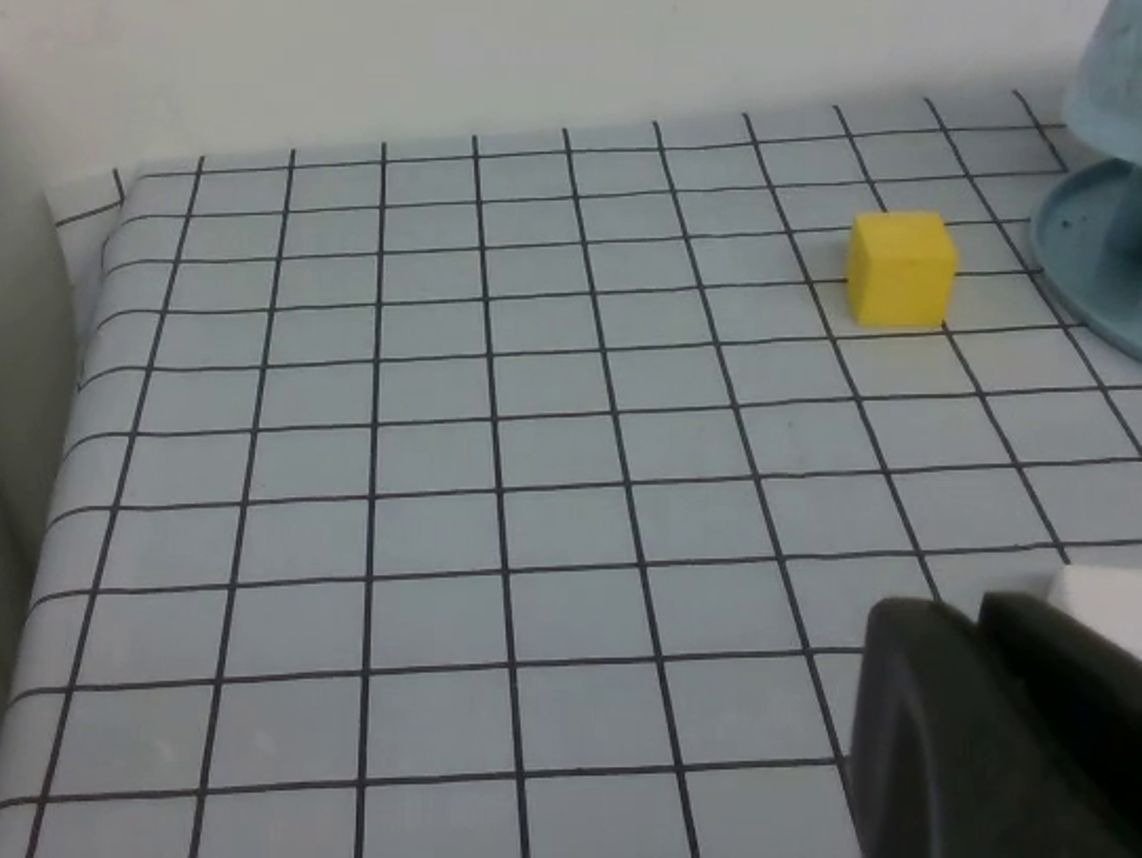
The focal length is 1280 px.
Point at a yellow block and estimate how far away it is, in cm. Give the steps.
Pixel: (900, 258)
Edges: (901, 213), (901, 325)
Size in pixels = 325 − 213 = 112 px
Physical size ≈ 5.0 cm
Distance from the camera = focal length × physical size / size in pixels = 1280 × 5.0 / 112 = 57.1 cm
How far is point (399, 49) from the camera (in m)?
0.70
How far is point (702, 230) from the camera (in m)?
0.65
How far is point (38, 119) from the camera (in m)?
0.72
